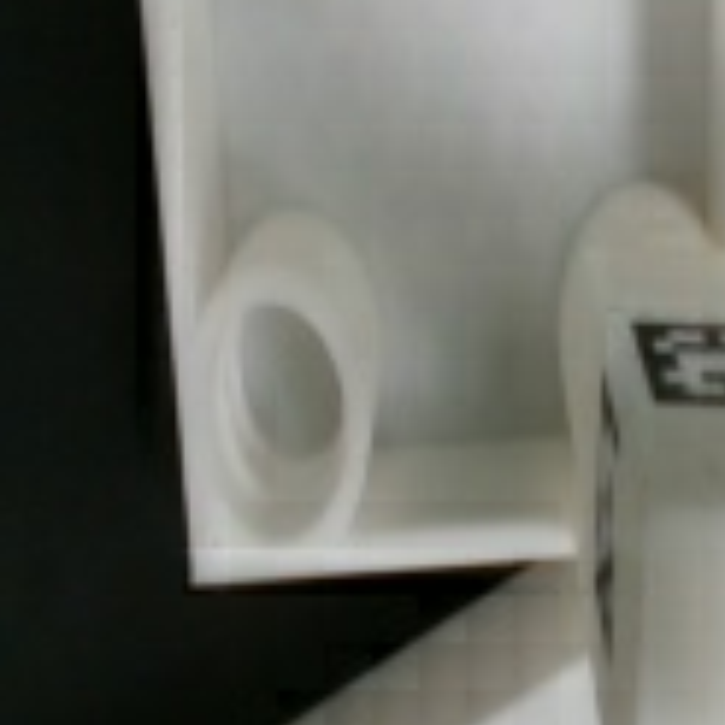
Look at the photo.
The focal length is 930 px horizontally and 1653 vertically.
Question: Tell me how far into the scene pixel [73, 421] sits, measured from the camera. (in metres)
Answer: 0.203m

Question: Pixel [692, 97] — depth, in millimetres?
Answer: 174mm

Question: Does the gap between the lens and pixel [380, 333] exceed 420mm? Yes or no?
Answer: no

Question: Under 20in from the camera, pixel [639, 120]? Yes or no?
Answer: yes

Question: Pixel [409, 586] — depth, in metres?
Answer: 0.200m

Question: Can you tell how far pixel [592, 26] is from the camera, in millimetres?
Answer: 174mm

